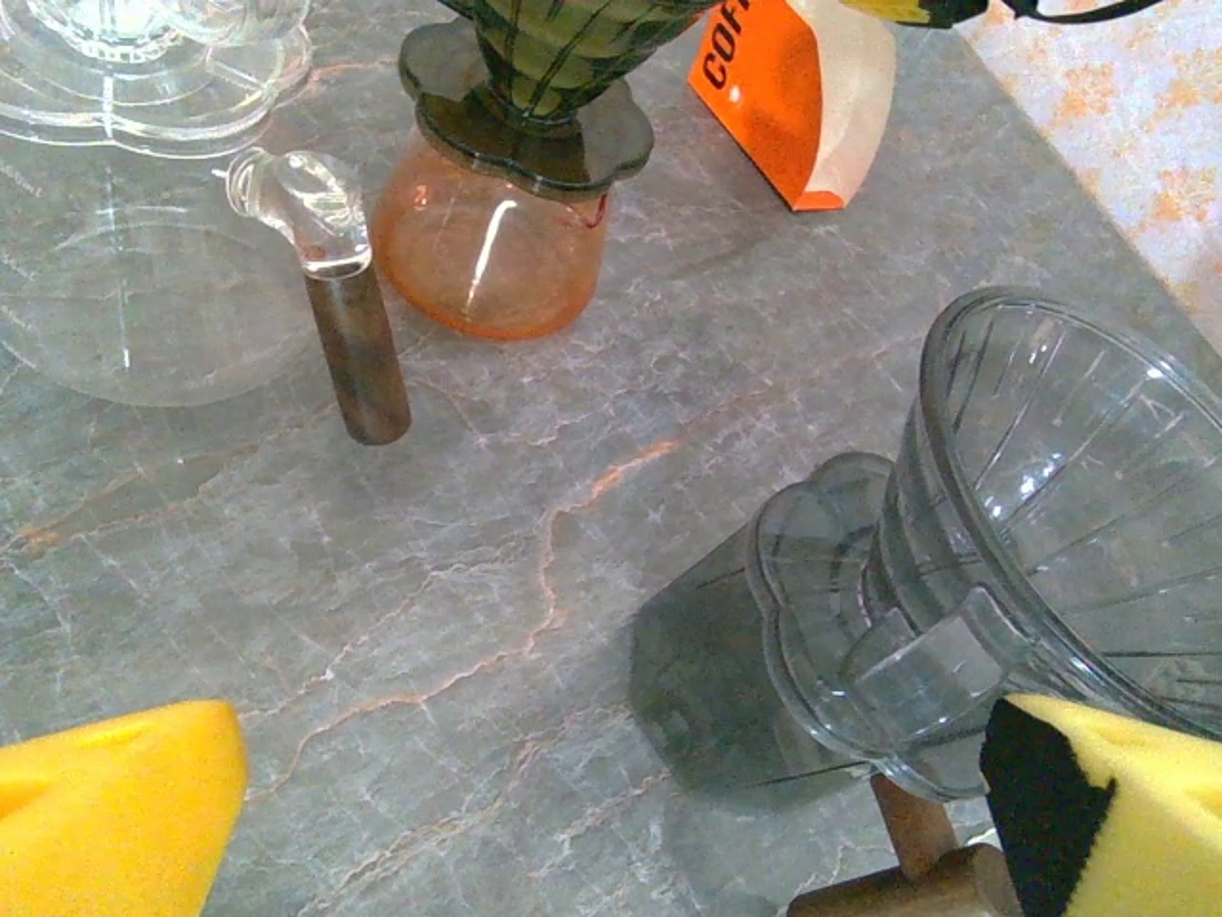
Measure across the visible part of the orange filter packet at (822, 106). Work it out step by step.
True size ≈ 11.9 cm
Edges: (705, 106), (890, 106)
Size in pixels = 890 - 705 = 185 px
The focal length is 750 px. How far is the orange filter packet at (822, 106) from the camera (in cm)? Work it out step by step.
Distance = focal length · true size / size in pixels = 750 · 11.9 / 185 = 48.2 cm
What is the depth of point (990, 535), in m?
0.126
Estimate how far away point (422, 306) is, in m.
0.319
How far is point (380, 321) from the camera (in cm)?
23.0
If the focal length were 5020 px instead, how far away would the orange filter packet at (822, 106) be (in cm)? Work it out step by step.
Distance = focal length · true size / size in pixels = 5020 · 11.9 / 185 = 322.9 cm
